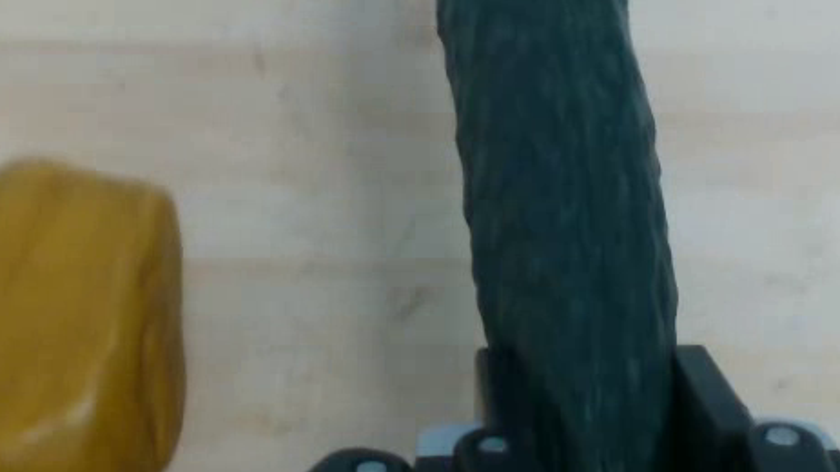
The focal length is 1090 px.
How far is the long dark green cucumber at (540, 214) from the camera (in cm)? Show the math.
True span ~ 3.3 cm
Edge pixels: (469, 225), (661, 196)
Apparent span = sqrt((661 - 469)**2 + (225 - 196)**2) = 194 px
Distance = focal length * true span / apparent span = 1090 * 3.3 / 194 = 18.5 cm
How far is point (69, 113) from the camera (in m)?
0.322
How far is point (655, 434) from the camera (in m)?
0.172
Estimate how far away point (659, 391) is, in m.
0.175
